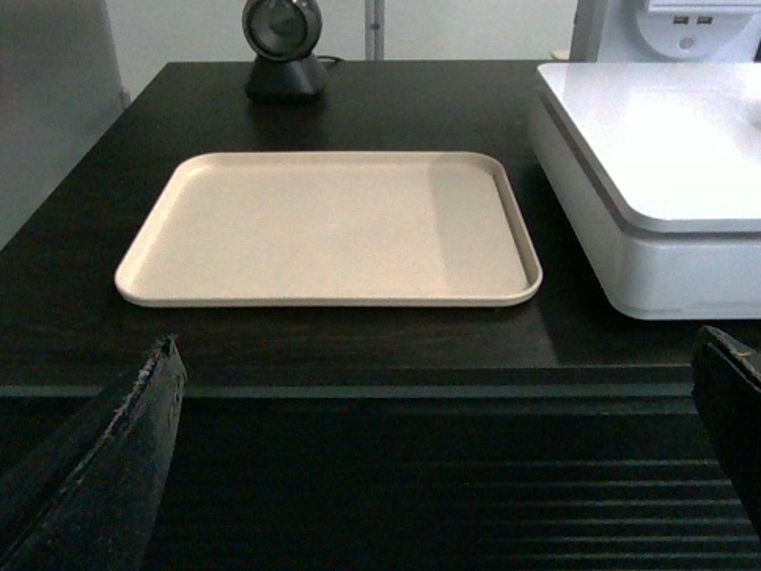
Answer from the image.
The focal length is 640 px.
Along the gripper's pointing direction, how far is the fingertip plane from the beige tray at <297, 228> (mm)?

The along-axis distance from the fingertips to the beige tray at <297, 228> works out to 361 mm.

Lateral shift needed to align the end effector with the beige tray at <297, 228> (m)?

With respect to the gripper tips, the lateral displacement of the beige tray at <297, 228> is 0.072 m to the left.

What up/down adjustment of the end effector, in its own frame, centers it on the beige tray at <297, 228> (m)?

In the gripper frame, the vertical correction needed to align with the beige tray at <297, 228> is 0.210 m down.

